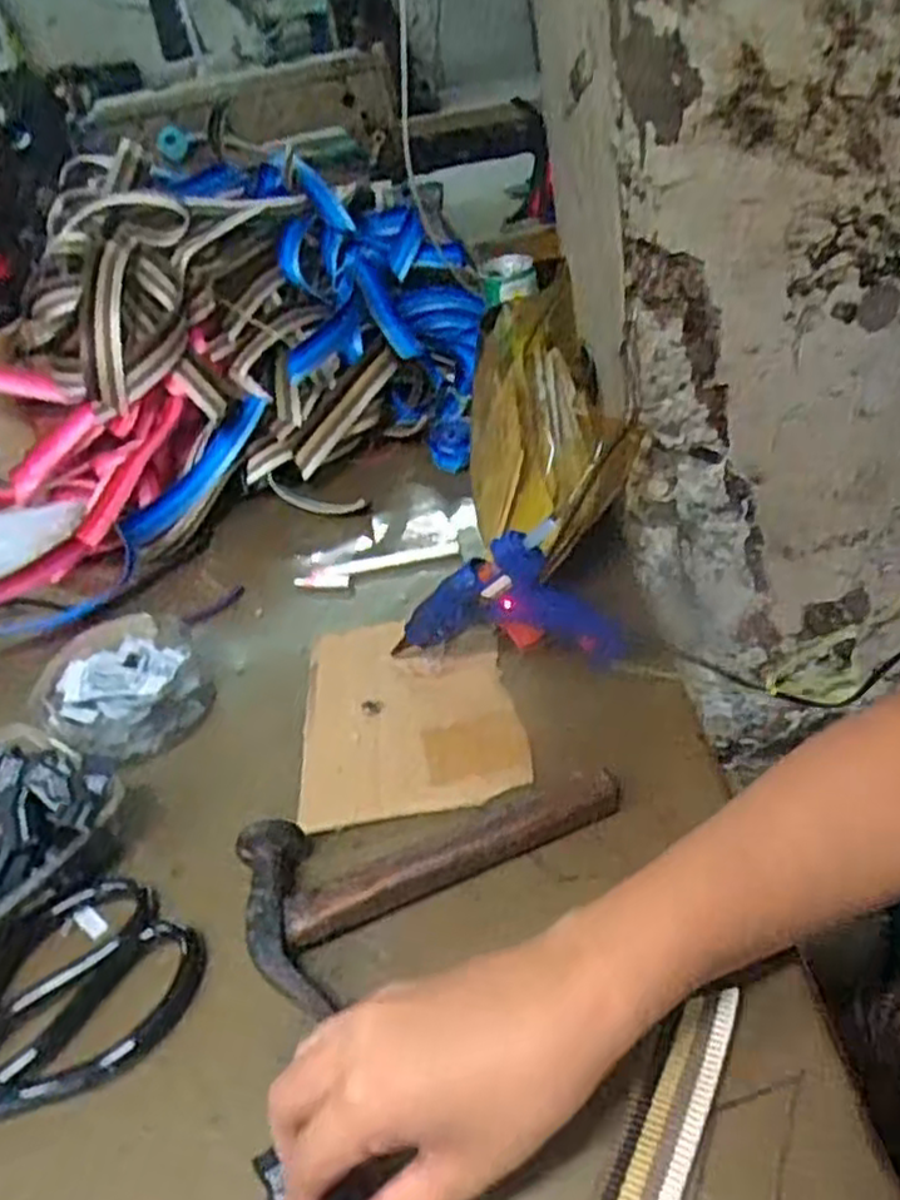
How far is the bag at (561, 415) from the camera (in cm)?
63.6
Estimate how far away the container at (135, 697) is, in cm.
54.2
